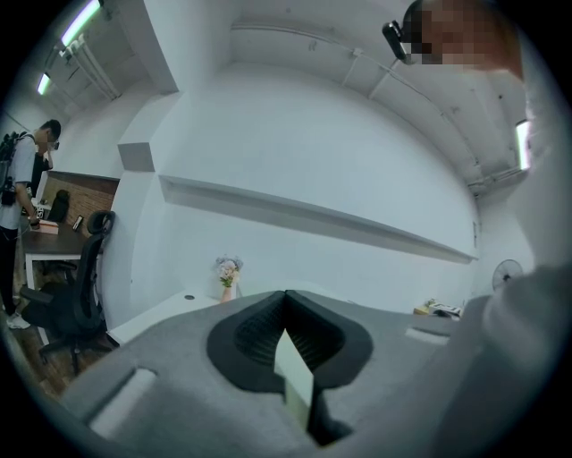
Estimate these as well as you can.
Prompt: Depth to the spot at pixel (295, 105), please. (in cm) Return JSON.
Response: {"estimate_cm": 93.7}

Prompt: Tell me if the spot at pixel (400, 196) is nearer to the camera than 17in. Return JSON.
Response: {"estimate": false}

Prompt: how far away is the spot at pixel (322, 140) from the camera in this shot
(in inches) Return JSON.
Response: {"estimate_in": 36.1}

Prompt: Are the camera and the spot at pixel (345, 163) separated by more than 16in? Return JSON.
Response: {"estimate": true}

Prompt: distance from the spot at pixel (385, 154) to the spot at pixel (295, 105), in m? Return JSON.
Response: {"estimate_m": 0.949}

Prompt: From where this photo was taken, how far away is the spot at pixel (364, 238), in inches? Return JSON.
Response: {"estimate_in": 40.4}

